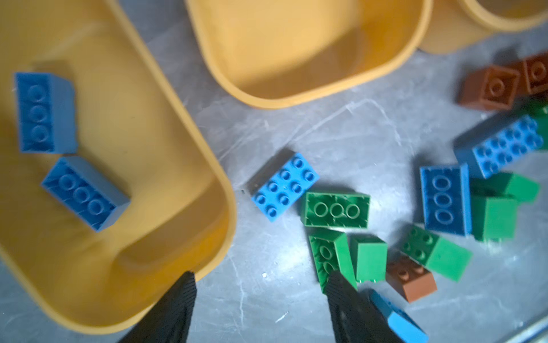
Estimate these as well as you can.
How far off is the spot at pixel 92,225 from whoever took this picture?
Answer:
That's 17.6 cm.
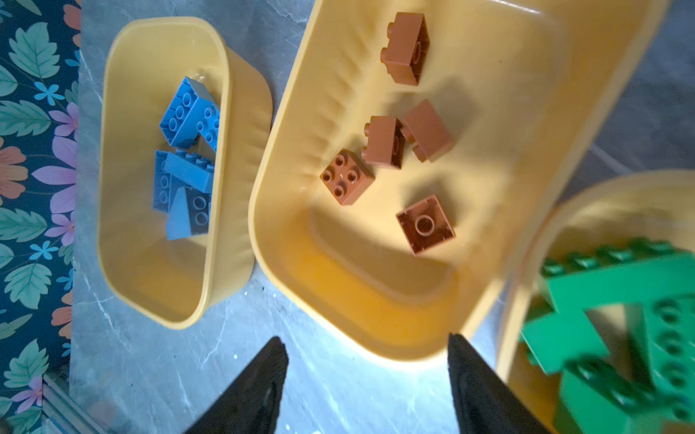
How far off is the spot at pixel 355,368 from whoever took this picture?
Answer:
That's 22.6 cm.
